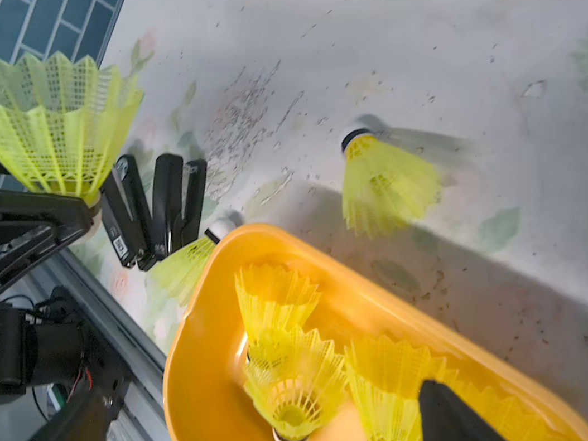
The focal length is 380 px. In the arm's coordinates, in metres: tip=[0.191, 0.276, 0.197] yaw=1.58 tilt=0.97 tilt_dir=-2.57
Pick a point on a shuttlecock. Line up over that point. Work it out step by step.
Shuttlecock: pixel (47, 125)
Spot straight below the gripper: (429, 350)
Gap right in the image ≈ -0.068 m
Gap up in the image ≈ 0.079 m
Image right, in the arm's axes = (cos(yaw), sin(yaw)) = (cos(1.58), sin(1.58)) = (-0.009, 1.000)
Image up, in the arm's axes = (-sin(yaw), cos(yaw)) = (-1.000, -0.009)
Move = gap right × image right + gap up × image up = -0.068 × (-0.009, 1.000) + 0.079 × (-1.000, -0.009) = (-0.078, -0.069) m
Target = tip + move = (0.191, 0.276) + (-0.078, -0.069) = (0.113, 0.207) m
Length of the move = √((-0.078)² + (-0.069)²) = 0.104 m
Lined up before moving (within 0.02 m)? 0.104 ≥ 0.02, so no
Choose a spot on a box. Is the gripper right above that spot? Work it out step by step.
Box: pixel (198, 395)
Spot straight below the gripper: (429, 350)
Gap right in the image ≈ -0.165 m
Gap up in the image ≈ -0.038 m
Image right, in the arm's axes = (cos(yaw), sin(yaw)) = (cos(1.58), sin(1.58)) = (-0.009, 1.000)
Image up, in the arm's axes = (-sin(yaw), cos(yaw)) = (-1.000, -0.009)
Move = gap right × image right + gap up × image up = -0.165 × (-0.009, 1.000) + (-0.038) × (-1.000, -0.009) = (0.039, -0.165) m
Target = tip + move = (0.191, 0.276) + (0.039, -0.165) = (0.230, 0.111) m
Length of the move = √(0.039² + (-0.165)²) = 0.170 m
Lined up (within 0.02 m)? 0.170 ≥ 0.02, so no
